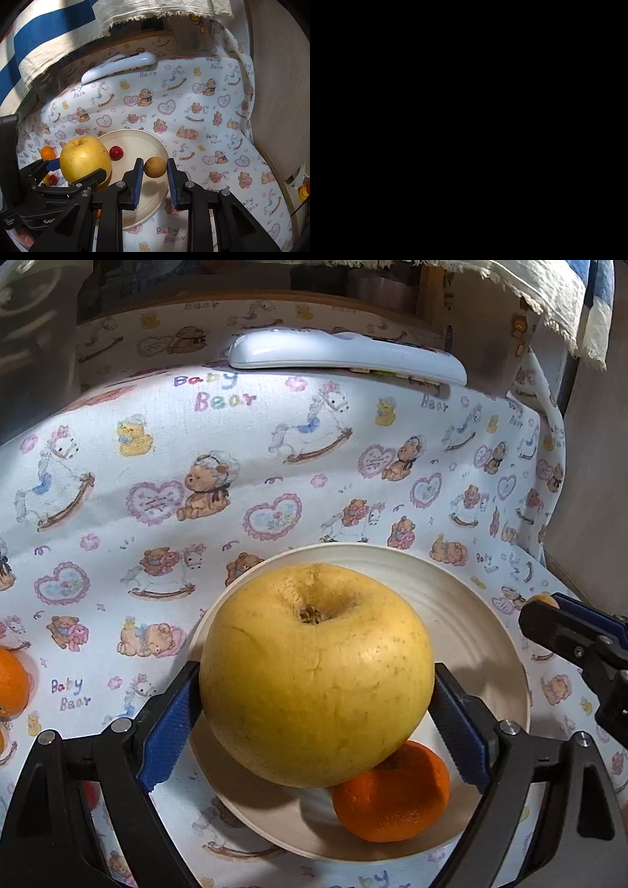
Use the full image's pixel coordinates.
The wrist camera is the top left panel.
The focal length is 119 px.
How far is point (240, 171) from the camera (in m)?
0.17
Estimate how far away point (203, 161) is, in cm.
20.9
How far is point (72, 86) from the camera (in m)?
0.21
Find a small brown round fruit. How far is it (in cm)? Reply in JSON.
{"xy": [155, 167], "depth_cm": 11.3}
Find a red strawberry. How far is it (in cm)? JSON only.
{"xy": [116, 152], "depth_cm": 21.2}
